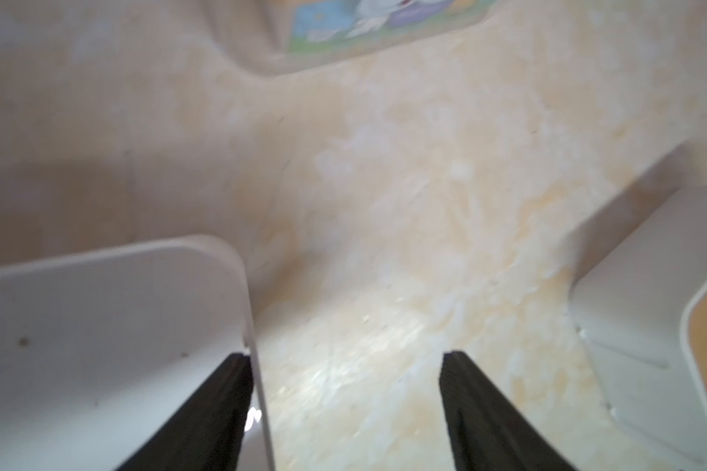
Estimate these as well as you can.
lateral correction for the open white tissue box at (x=98, y=307) ... Left by 9.8 centimetres.
remaining TCP advance to the open white tissue box at (x=98, y=307) ... 2.6 centimetres.
